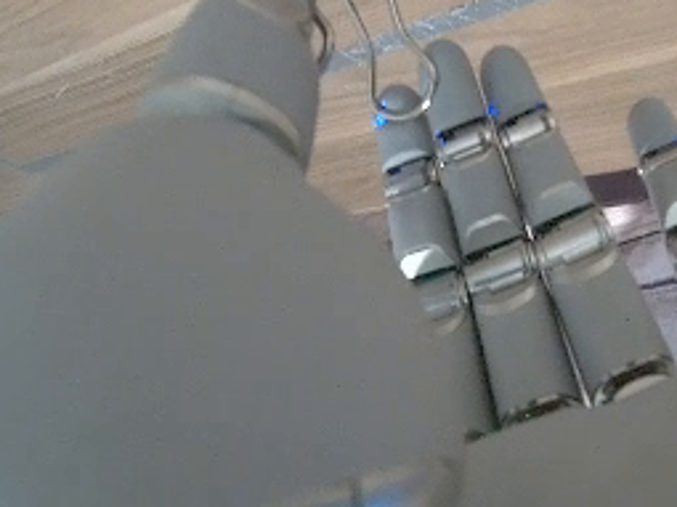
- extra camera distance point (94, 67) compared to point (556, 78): 0.078 meters
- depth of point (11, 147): 0.634 meters
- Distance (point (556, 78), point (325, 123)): 0.196 meters
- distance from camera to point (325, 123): 0.507 meters
